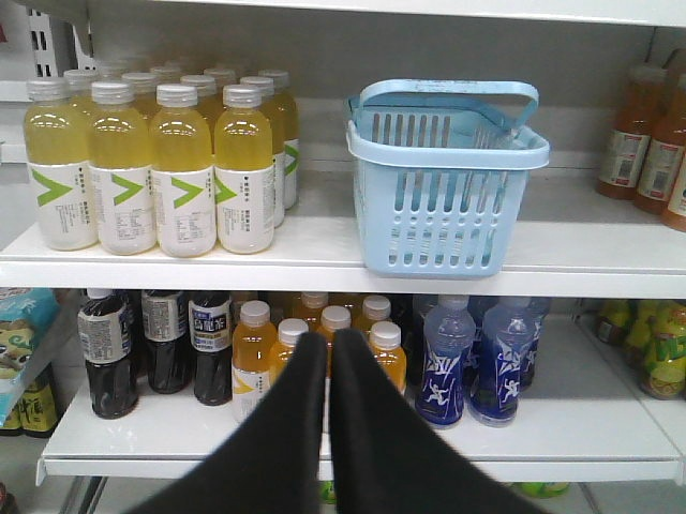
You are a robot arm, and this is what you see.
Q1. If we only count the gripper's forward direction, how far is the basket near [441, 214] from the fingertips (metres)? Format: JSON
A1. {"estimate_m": 0.398}

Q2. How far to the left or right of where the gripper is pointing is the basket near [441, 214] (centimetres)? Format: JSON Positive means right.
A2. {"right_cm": 11.9}

